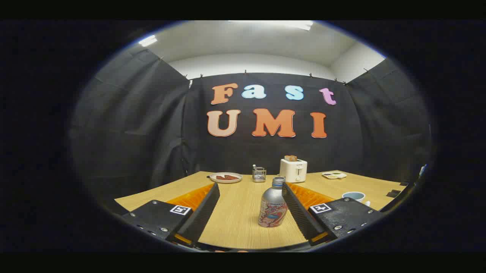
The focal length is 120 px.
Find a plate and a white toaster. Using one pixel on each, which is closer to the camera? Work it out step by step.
Plate: pixel (215, 174), depth ≈ 75.6 cm
White toaster: pixel (292, 169), depth ≈ 60.4 cm
Comparison: 60.4 < 75.6
Closer: white toaster
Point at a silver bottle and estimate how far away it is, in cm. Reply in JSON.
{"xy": [274, 209], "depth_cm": 21.9}
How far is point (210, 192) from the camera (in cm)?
12.0
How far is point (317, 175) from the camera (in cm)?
71.8
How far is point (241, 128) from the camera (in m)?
0.900
